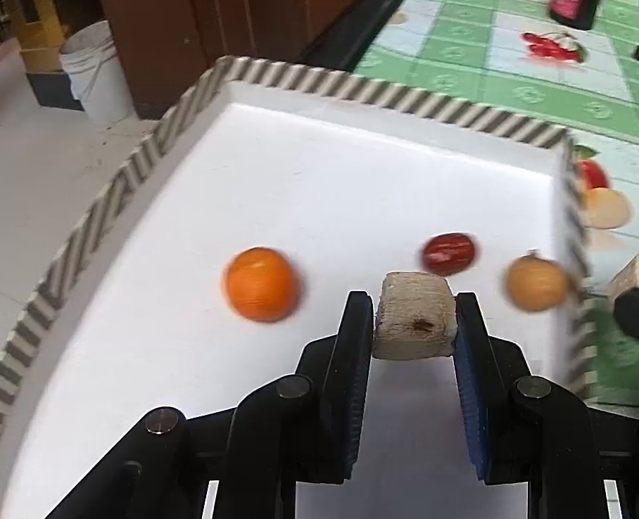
<question>How much is the distance from the spot at pixel (448,323) to the green-checked tabletop @ (619,110) in cm? Return JSON.</question>
<answer>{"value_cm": 29}</answer>
<question>Measured from the camera, is the spot at pixel (448,323) farther than the white striped-rim tray @ (302,195)? Return JSON.</question>
<answer>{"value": false}</answer>
<question>Checking: how far is the round orange fruit @ (262,284) from my camera right now in cm? Return JSON.</question>
<answer>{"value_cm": 18}</answer>
<question>Depth reading at the pale cut fruit chunk @ (413,325) in cm? Return JSON.</question>
<answer>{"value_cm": 11}</answer>
